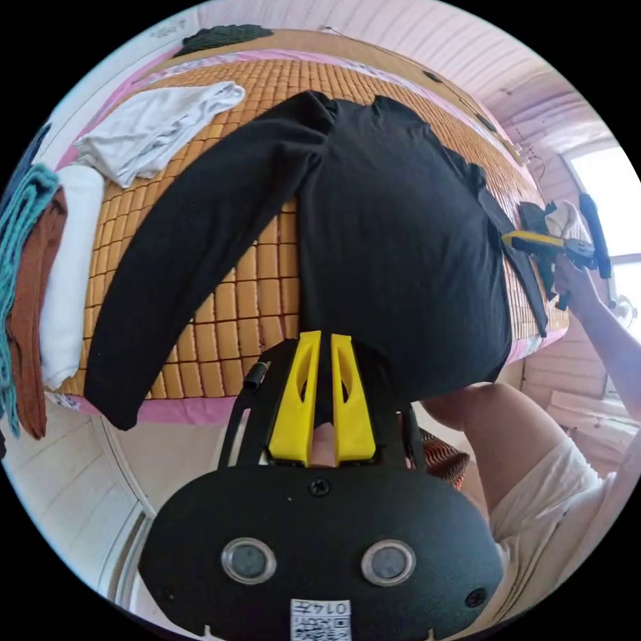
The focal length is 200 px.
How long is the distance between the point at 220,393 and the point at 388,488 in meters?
0.216

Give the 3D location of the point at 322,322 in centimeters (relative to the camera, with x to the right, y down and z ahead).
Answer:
(0.3, 0.3, 23.1)

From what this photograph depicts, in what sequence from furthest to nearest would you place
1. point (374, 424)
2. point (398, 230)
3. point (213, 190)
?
point (398, 230), point (213, 190), point (374, 424)

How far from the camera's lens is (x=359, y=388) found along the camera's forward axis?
0.081 metres

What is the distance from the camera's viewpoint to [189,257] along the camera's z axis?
0.643 feet

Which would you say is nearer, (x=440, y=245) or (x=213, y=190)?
(x=213, y=190)

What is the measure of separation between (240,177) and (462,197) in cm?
44.8

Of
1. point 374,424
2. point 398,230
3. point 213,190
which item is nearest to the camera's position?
point 374,424

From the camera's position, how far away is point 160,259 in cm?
18.8

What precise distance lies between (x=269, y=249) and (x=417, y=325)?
0.748 ft

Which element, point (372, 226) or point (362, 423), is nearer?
point (362, 423)

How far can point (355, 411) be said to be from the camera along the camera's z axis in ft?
0.236

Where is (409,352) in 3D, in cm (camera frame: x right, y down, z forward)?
(13.0, 4.5, 26.6)

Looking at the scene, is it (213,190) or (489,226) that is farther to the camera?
(489,226)

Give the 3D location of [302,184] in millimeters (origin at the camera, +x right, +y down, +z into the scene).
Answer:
(-25, -181, 229)

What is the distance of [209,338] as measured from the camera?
0.671 feet

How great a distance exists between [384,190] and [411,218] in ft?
0.203

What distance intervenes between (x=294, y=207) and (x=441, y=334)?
11.41 inches

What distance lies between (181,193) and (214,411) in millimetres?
286

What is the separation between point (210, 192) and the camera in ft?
0.665

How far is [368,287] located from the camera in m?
0.250

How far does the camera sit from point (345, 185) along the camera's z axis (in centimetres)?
24.7

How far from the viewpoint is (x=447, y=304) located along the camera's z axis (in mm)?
287
